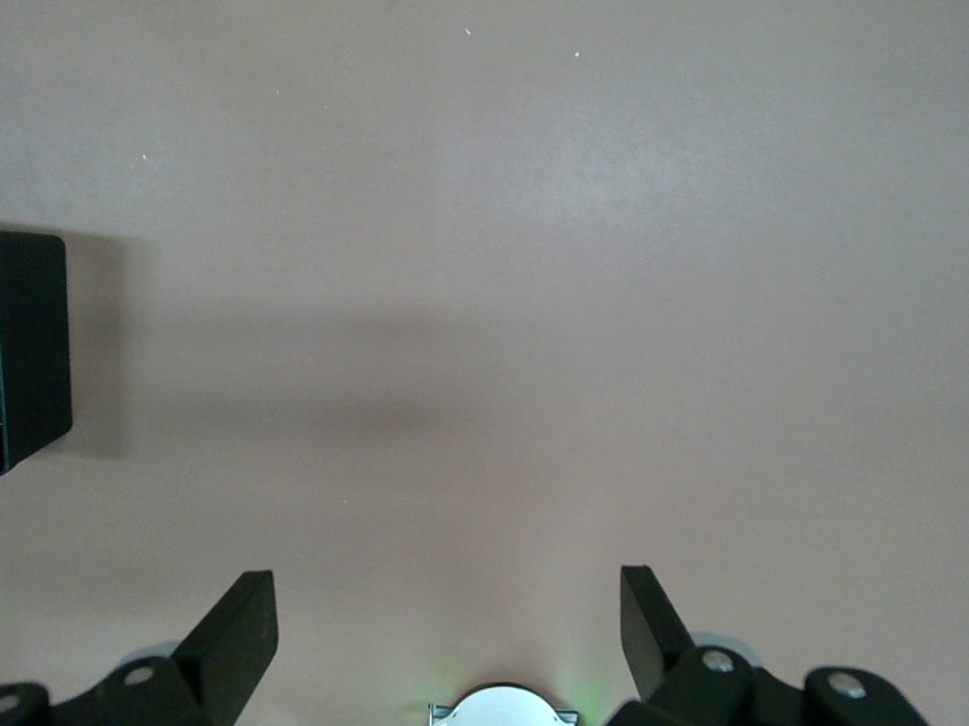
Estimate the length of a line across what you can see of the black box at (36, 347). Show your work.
Physical size ≈ 22.4 cm
Opposite edges: (36, 235), (36, 451)
Size in the image = 451 - 235 = 216 px
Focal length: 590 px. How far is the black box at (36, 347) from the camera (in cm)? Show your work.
Depth = focal length · physical size / size in the image = 590 · 22.4 / 216 = 61.2 cm
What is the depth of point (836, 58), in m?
0.560
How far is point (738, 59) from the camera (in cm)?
56.3
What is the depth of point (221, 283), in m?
0.630
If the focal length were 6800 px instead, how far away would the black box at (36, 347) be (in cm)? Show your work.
Depth = focal length · physical size / size in the image = 6800 · 22.4 / 216 = 705.2 cm
